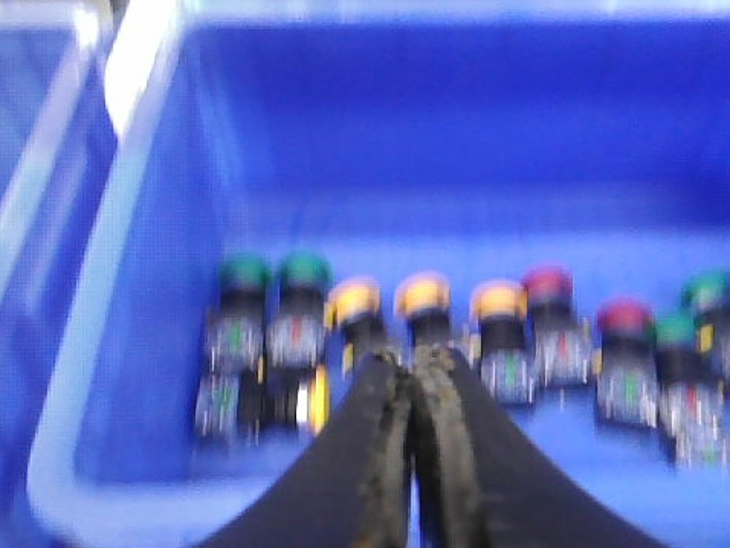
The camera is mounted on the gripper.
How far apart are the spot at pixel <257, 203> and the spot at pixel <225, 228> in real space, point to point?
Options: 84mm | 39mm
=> 39mm
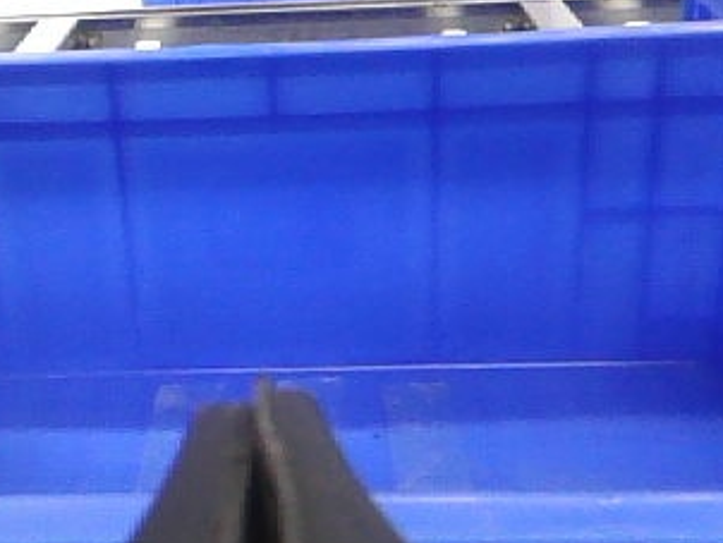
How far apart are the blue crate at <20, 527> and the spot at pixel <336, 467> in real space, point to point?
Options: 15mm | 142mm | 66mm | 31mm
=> 142mm
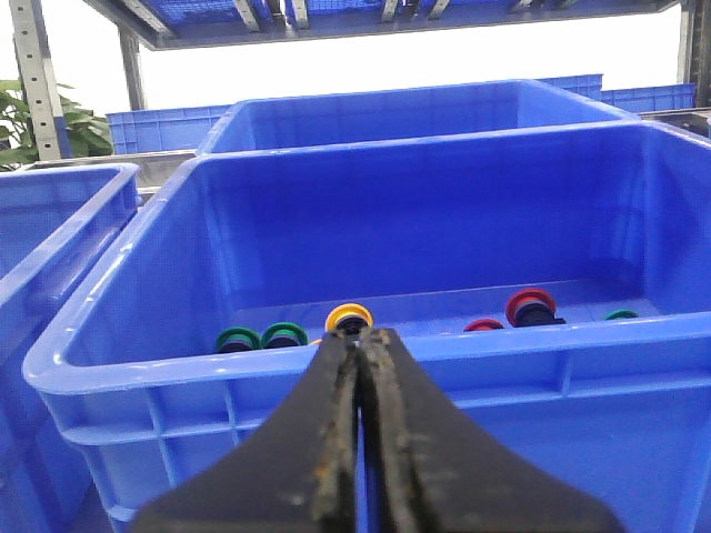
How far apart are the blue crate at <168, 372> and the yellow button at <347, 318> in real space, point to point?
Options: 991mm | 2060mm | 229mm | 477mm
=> 229mm
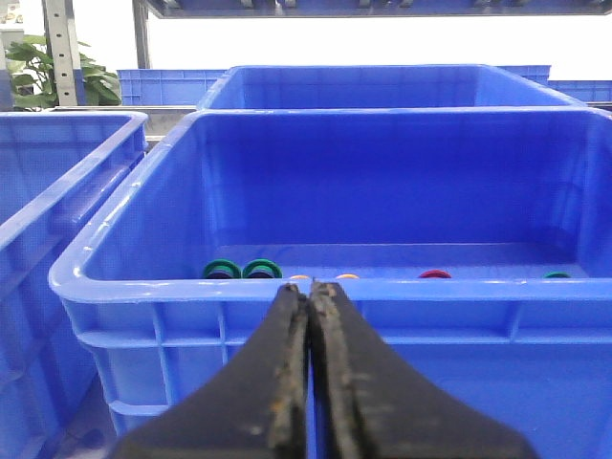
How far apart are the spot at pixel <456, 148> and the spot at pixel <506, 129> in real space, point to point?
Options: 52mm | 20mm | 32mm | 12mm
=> 52mm
